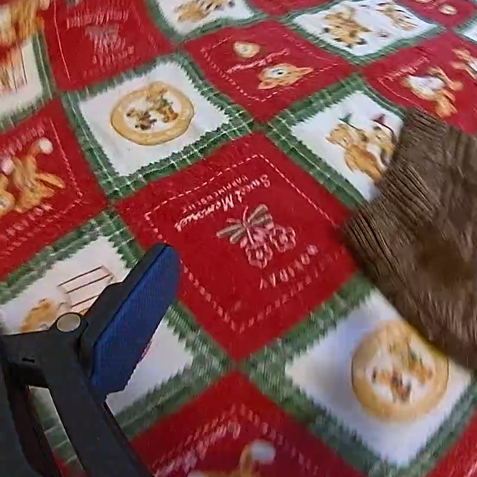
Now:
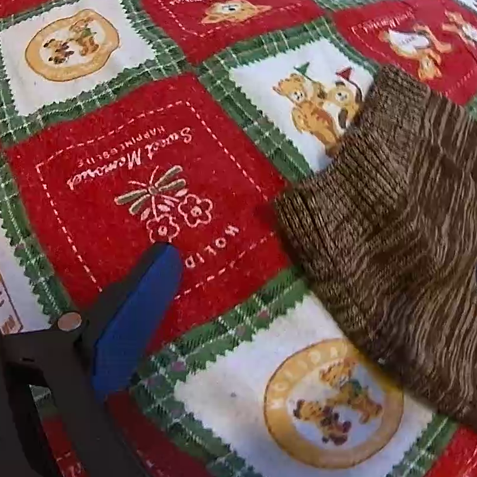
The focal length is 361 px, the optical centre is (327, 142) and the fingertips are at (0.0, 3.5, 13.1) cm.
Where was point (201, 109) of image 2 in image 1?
[273, 159]
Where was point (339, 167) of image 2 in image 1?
[388, 195]
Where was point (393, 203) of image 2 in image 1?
[429, 219]
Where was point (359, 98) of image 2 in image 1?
[393, 138]
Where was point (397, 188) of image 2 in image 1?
[431, 206]
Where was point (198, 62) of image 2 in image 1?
[264, 122]
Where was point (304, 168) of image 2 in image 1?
[360, 199]
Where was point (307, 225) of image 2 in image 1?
[371, 240]
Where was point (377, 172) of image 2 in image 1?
[416, 196]
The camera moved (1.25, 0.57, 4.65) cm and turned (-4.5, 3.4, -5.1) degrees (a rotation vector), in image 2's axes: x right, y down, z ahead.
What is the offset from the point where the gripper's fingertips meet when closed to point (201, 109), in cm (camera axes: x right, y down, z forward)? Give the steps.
Same point in image 1: (273, 159)
Lens distortion: too large to triangulate
Depth ~ 14.1 cm
Right of the camera ~ -5.2 cm
Down from the camera ~ -1.4 cm
Offset = (right, down, depth) - fingertips = (-5.2, -1.4, 14.1) - (0.0, 3.5, 13.1) = (-5.2, -4.9, 1.0) cm
Between the fingers? no
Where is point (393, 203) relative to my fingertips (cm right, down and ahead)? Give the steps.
Same point in image 1: (429, 219)
Lens distortion: small
Without the rotation = (429, 219) rotated by (4.5, -3.4, 5.1) degrees = (399, 196)
Disparity in y = 196 - 203 = -7 px, too small to triangulate
Depth ~ 13.8 cm
Right of the camera = (x - centre x) * depth / focal length = (393 - 327) * 13.8 / 361 = 2.5 cm
Down from the camera = (y - centre y) * depth / focal length = (203 - 142) * 13.8 / 361 = 2.3 cm
Offset = (right, down, depth) - fingertips = (2.5, 2.3, 13.8) - (0.0, 3.5, 13.1) = (2.5, -1.2, 0.7) cm
Between the fingers? maybe
